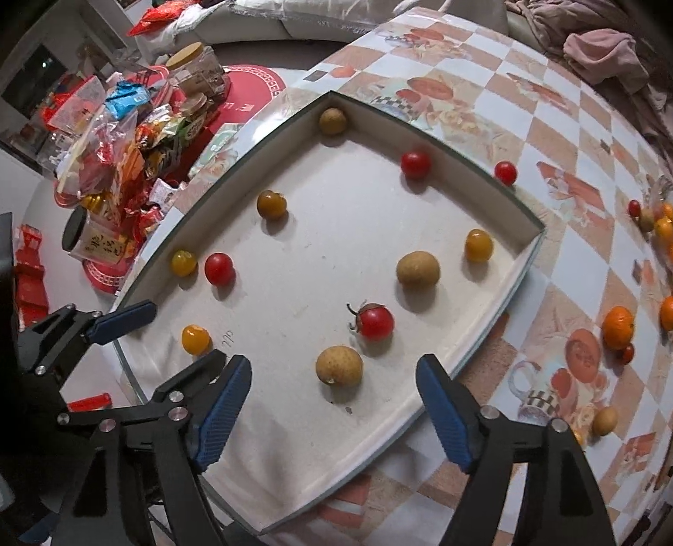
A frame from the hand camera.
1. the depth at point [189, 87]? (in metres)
Approximately 0.48 metres
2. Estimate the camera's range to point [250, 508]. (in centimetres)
Approximately 14 centimetres
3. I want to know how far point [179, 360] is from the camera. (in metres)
Approximately 0.18 metres
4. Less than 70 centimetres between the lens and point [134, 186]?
Yes
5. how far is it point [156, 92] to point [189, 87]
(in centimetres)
Approximately 22 centimetres
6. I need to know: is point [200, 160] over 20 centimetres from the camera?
Yes
